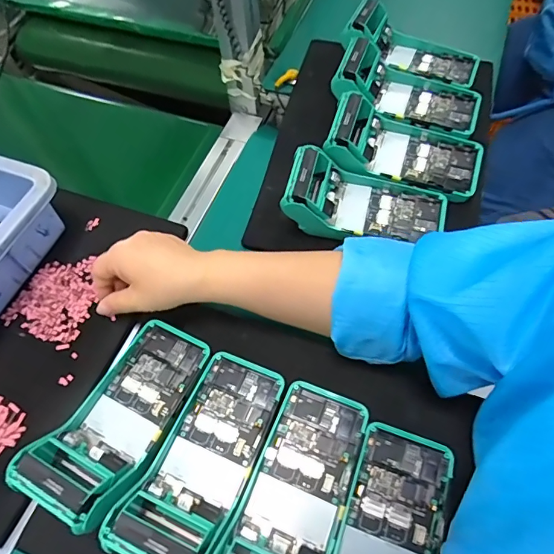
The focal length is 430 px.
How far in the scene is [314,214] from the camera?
44.7 cm

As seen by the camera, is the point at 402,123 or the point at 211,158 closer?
the point at 402,123

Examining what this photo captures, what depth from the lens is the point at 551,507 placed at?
8.33 inches

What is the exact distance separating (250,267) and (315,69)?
1.115 feet

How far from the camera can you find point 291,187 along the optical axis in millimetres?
433

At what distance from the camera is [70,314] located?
447mm

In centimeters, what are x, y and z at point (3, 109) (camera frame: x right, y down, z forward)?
(-47.8, -29.3, 75.5)

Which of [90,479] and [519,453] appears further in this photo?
[90,479]

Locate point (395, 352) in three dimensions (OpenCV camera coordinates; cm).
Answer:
(10.1, 6.4, 36.6)

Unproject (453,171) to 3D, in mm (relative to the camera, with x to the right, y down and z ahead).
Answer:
(198, -119, 484)

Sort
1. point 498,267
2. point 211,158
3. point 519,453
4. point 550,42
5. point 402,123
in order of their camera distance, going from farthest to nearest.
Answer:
point 550,42 > point 211,158 > point 402,123 > point 498,267 > point 519,453

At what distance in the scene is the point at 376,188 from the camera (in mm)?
488

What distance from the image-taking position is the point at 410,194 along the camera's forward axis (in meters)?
0.48

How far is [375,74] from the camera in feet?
1.69

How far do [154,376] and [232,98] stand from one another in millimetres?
392

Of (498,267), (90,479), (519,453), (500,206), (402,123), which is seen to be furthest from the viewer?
(500,206)

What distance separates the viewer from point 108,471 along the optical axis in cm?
32.9

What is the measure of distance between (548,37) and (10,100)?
0.91 metres

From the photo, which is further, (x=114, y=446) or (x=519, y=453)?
(x=114, y=446)

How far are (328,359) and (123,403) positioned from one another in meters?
0.19

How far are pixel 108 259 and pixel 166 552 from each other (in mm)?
246

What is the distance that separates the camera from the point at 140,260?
39.2cm

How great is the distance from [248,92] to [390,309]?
37.0 centimetres
